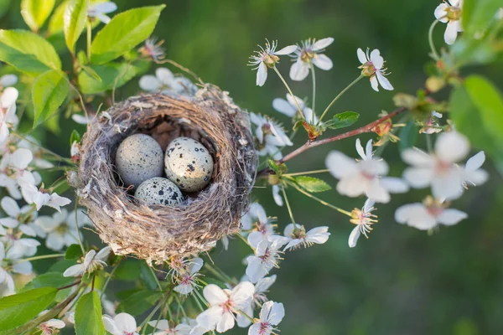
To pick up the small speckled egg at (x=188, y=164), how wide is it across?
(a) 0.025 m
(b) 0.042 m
a
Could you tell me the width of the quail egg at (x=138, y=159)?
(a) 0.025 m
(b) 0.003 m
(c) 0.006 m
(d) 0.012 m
a
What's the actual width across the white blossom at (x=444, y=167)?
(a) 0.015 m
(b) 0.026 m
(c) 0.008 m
b
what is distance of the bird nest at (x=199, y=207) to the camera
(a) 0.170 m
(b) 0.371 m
b
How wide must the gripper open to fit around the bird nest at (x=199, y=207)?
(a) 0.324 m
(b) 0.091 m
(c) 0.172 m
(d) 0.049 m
b
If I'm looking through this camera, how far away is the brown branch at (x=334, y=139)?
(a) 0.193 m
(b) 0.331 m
b
